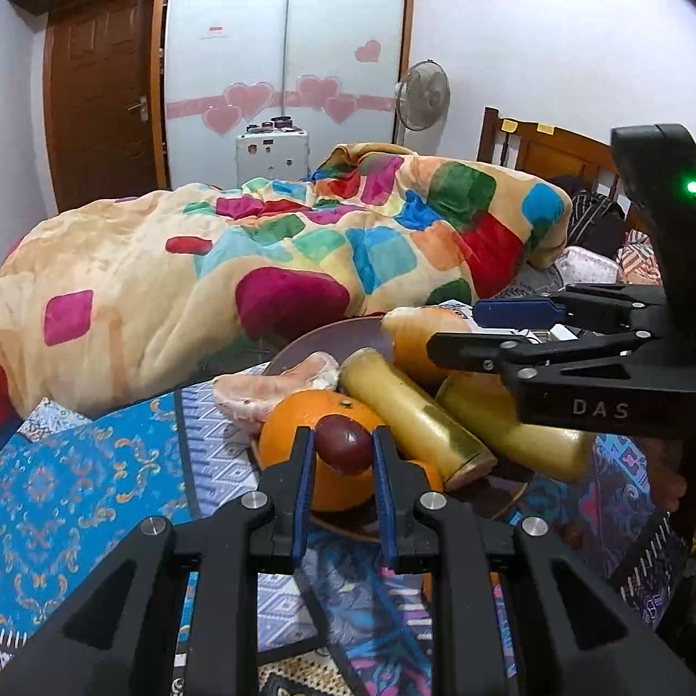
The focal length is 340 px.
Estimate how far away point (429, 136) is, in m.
1.641
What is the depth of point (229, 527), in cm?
6.7
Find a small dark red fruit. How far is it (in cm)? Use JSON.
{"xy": [344, 443], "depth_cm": 11.2}
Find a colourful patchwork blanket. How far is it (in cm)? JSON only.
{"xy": [246, 262], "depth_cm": 40.2}
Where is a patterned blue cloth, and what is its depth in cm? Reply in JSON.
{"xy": [88, 480], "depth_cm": 17.1}
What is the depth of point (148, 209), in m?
0.661
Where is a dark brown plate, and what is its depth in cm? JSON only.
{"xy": [309, 340], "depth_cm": 26.6}
